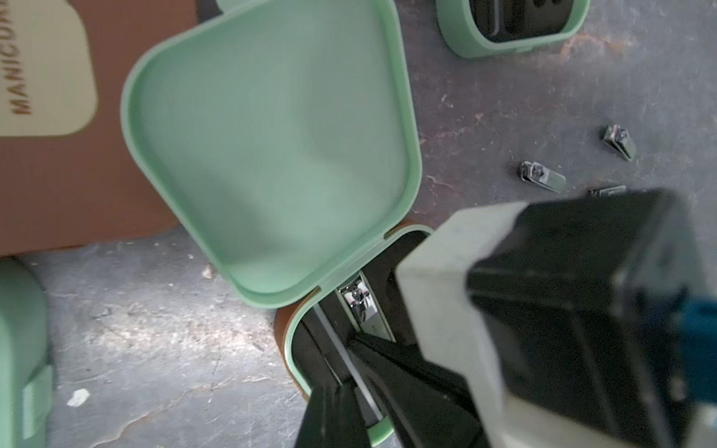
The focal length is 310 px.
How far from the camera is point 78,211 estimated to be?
0.092m

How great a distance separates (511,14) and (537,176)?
9.9 centimetres

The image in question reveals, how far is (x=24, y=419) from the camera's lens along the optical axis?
96 mm

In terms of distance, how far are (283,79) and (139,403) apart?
151 mm

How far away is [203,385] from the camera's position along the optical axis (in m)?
0.148

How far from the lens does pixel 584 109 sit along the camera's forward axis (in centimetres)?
26.0

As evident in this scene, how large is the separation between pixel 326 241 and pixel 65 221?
97mm

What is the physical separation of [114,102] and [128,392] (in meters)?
0.119

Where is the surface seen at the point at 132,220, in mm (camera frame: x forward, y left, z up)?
(100, 79, 1)

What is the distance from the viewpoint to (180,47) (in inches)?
3.66

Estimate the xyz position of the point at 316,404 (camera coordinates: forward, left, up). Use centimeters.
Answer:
(8.2, 1.2, -4.6)

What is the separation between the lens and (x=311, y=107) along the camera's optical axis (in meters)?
0.121

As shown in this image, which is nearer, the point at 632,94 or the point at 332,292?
the point at 332,292

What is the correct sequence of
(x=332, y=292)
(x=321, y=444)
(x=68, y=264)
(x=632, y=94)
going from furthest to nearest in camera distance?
1. (x=632, y=94)
2. (x=332, y=292)
3. (x=68, y=264)
4. (x=321, y=444)

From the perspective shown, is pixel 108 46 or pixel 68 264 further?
pixel 68 264

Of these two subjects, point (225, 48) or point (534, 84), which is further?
point (534, 84)

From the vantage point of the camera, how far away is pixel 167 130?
0.096 meters

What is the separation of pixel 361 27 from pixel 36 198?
0.121 m

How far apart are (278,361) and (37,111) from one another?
0.141 m

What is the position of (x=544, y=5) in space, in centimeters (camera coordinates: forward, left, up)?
(20.2, -11.2, 12.4)

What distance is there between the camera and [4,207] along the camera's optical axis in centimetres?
8.3

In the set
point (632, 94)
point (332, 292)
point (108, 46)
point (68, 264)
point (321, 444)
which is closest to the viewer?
point (321, 444)

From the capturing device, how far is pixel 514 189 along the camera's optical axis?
9.22 inches
